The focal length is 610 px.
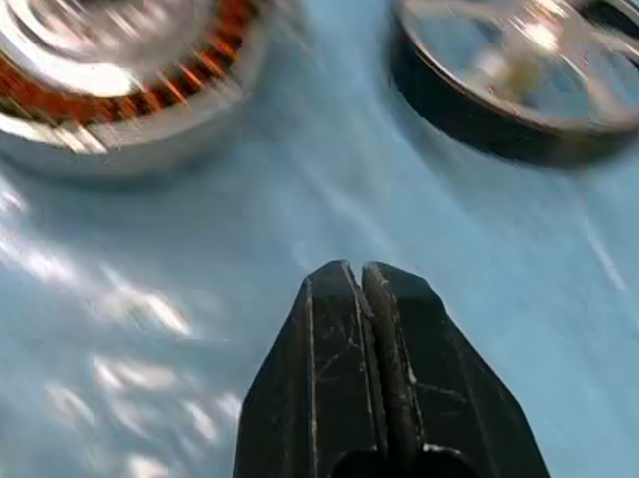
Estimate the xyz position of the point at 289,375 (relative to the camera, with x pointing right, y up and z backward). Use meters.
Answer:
(-0.004, -0.016, -0.070)

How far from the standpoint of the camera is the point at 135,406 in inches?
5.70

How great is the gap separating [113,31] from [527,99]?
0.388ft

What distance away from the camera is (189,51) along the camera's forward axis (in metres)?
0.148

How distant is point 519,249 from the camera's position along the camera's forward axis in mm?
176

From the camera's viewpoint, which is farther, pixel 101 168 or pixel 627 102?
pixel 627 102

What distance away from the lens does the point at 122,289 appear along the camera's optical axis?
15.2cm

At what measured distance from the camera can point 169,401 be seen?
0.147 meters

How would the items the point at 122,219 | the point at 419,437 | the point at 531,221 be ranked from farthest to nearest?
the point at 531,221
the point at 122,219
the point at 419,437

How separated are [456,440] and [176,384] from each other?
0.329 ft

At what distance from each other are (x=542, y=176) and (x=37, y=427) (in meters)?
0.153

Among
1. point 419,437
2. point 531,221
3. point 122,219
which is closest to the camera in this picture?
point 419,437

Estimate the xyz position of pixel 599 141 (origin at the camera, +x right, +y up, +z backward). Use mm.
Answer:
(81, 28, -179)

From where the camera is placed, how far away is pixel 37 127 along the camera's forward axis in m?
0.136

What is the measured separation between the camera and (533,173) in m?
0.185

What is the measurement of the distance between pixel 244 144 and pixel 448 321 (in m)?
0.105

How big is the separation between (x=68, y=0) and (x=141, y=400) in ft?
0.330

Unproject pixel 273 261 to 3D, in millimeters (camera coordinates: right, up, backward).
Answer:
(-12, -6, -161)

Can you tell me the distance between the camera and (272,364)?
2.94 inches

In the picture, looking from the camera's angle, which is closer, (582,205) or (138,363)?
(138,363)

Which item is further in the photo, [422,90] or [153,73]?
[422,90]

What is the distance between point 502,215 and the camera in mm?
179

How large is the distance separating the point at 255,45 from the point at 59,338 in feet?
0.287
